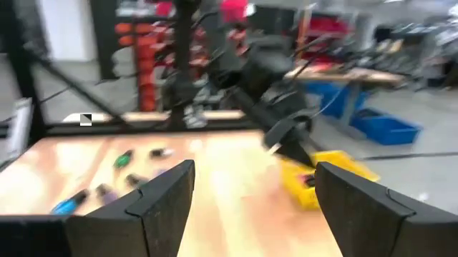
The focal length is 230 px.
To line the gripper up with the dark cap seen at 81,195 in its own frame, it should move 27.1 cm to the left and 19.3 cm down.
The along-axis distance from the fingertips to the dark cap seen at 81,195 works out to 23.6 cm.
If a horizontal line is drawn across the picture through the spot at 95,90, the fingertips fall below it.
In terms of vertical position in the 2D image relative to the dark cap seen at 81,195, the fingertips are further up.
